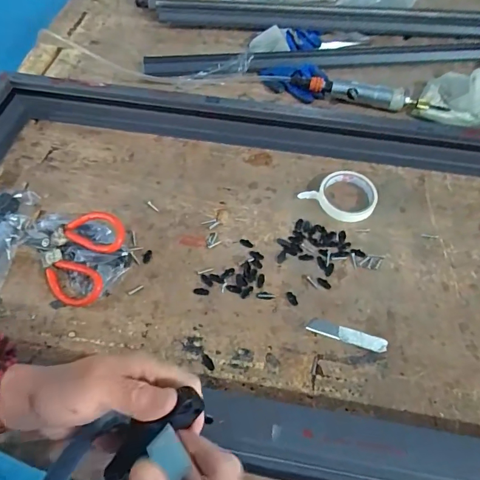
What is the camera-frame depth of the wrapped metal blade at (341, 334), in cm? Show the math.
Edge pixels: (308, 323), (387, 348)
Actual size parallel to the image plane ≈ 11.2 cm
Size in the image = √((387 - 308)² + (348 - 323)²) = 83 px
Focal length ≈ 390 px
Distance = focal length · actual size / size in the image = 390 · 11.2 / 83 = 52.6 cm
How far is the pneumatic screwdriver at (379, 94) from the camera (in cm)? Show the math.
Edge pixels: (292, 84), (447, 107)
Actual size parallel to the image plane ≈ 30.3 cm
Size in the image = √((447 - 292)² + (107 - 84)²) = 157 px
Distance = focal length · actual size / size in the image = 390 · 30.3 / 157 = 75.3 cm
